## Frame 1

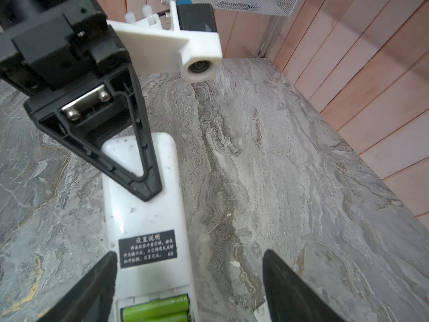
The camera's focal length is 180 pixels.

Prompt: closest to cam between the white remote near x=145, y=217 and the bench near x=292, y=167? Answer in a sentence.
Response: Comparing the white remote near x=145, y=217 and the bench near x=292, y=167, the smaller distance from the camera belongs to the white remote.

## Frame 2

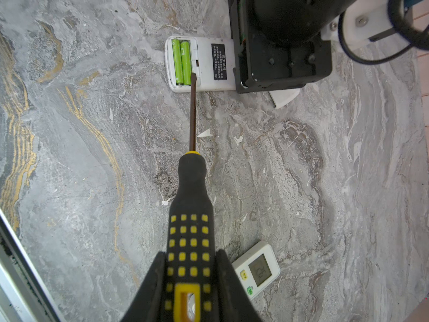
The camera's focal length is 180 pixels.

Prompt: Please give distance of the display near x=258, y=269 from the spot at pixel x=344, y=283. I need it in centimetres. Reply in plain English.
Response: Straight-line distance, the display near x=258, y=269 to the spot at pixel x=344, y=283: 22.3 centimeters.

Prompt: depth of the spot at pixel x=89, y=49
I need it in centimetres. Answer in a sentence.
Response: The spot at pixel x=89, y=49 sits 16.5 centimeters from the camera.

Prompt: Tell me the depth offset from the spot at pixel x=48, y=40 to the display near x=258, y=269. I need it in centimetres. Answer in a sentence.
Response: The extra depth of the display near x=258, y=269 over the spot at pixel x=48, y=40 is 11.5 centimeters.

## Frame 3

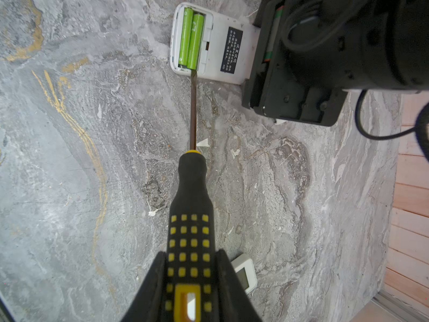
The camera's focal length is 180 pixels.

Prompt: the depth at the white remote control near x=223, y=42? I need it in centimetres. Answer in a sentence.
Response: The range from the camera to the white remote control near x=223, y=42 is 17.6 centimeters.

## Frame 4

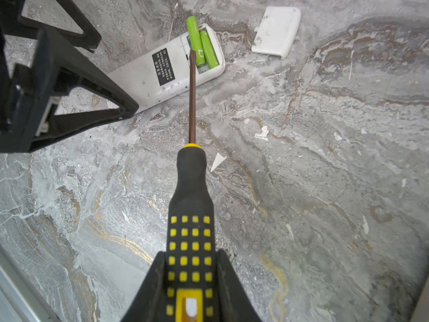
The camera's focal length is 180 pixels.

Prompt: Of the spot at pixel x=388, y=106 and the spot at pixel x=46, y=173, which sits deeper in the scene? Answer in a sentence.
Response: Of the spot at pixel x=388, y=106 and the spot at pixel x=46, y=173, the more remote from the camera is the spot at pixel x=46, y=173.

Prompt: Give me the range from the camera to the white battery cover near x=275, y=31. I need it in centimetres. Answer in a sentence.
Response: Along the camera's viewing axis, the white battery cover near x=275, y=31 is 18.5 centimeters out.

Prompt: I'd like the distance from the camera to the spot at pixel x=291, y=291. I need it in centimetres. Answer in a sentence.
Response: The depth of the spot at pixel x=291, y=291 is 15.9 centimeters.

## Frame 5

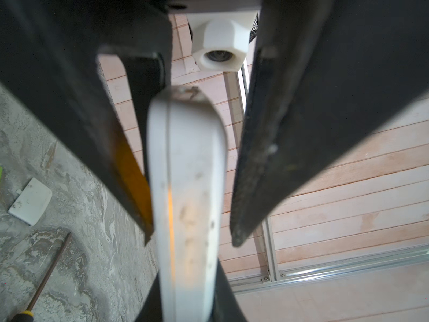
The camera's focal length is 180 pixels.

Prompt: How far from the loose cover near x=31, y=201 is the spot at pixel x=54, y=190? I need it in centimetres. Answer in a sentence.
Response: The 3D distance between the spot at pixel x=54, y=190 and the loose cover near x=31, y=201 comes to 4.2 centimeters.

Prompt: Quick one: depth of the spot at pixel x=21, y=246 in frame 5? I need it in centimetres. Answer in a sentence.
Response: Along the camera's viewing axis, the spot at pixel x=21, y=246 in frame 5 is 17.4 centimeters out.

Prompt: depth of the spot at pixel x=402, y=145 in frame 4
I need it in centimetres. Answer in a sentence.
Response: From the lens, the spot at pixel x=402, y=145 in frame 4 is about 16.7 centimeters away.

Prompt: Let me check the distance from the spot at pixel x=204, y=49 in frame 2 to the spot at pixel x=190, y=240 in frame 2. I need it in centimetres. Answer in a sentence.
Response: The distance from the spot at pixel x=204, y=49 in frame 2 to the spot at pixel x=190, y=240 in frame 2 is 19.5 centimeters.

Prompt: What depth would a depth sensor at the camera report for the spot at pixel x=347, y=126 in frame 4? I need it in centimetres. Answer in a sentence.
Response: The spot at pixel x=347, y=126 in frame 4 is at a depth of 17.2 centimeters.

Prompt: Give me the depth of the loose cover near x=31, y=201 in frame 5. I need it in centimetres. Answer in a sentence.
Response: The loose cover near x=31, y=201 in frame 5 sits 18.9 centimeters from the camera.

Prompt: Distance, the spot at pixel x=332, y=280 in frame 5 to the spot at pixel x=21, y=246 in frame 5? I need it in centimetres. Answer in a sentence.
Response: The real-world distance between the spot at pixel x=332, y=280 in frame 5 and the spot at pixel x=21, y=246 in frame 5 is approximately 88.7 centimeters.

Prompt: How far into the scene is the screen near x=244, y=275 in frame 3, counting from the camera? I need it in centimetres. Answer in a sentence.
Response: The depth of the screen near x=244, y=275 in frame 3 is 26.6 centimeters.

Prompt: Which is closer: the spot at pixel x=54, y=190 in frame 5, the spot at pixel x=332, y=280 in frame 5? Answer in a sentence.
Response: In the depth comparison of the spot at pixel x=54, y=190 in frame 5 and the spot at pixel x=332, y=280 in frame 5, the closer one is the spot at pixel x=54, y=190 in frame 5.

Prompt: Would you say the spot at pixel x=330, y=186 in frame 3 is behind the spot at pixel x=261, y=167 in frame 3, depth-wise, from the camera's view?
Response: Yes

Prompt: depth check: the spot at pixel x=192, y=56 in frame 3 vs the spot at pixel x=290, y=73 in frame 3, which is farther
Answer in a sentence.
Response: Measured from the camera, the farther of the spot at pixel x=192, y=56 in frame 3 and the spot at pixel x=290, y=73 in frame 3 is the spot at pixel x=192, y=56 in frame 3.

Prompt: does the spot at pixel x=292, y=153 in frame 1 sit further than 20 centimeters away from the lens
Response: Yes

